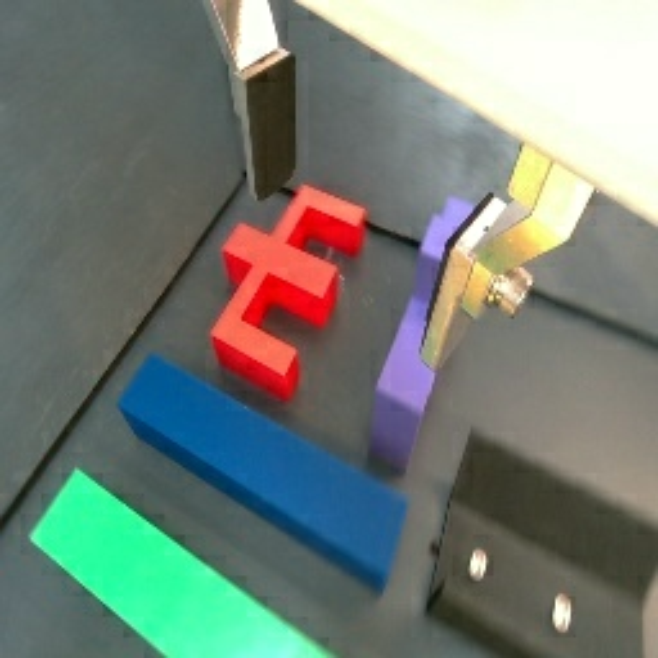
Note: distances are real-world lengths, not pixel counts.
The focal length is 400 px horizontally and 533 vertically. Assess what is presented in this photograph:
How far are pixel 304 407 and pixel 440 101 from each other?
246 millimetres

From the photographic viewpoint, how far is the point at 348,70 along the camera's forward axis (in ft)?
1.297

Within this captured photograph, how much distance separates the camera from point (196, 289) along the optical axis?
14.72 inches

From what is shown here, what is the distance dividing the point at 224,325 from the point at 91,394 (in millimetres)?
118

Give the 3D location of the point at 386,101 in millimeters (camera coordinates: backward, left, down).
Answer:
(-387, -63, -167)

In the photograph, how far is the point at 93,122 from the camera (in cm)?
33.1

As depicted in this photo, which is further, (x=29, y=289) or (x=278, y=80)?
(x=29, y=289)

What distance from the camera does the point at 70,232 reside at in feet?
1.027

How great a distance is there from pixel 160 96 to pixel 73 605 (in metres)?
0.321

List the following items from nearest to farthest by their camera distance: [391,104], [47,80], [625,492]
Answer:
[625,492] < [47,80] < [391,104]

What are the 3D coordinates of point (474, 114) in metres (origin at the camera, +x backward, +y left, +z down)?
(-0.362, -0.139, -0.148)

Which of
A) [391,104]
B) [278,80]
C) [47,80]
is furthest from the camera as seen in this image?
[391,104]

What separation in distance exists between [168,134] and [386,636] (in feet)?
1.185

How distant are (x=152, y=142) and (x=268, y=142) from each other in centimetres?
25.1

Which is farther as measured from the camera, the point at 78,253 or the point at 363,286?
the point at 363,286

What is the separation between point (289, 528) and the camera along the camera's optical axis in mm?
258

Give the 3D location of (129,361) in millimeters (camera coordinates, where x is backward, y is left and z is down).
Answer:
(-337, 161, 18)

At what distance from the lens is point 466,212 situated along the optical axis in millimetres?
320

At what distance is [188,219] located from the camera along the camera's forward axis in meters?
0.390

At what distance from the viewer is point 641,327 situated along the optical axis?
13.40 inches

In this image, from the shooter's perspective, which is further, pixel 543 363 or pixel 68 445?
pixel 543 363

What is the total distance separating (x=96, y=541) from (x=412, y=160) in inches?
13.53

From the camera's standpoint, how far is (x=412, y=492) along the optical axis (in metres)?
0.285
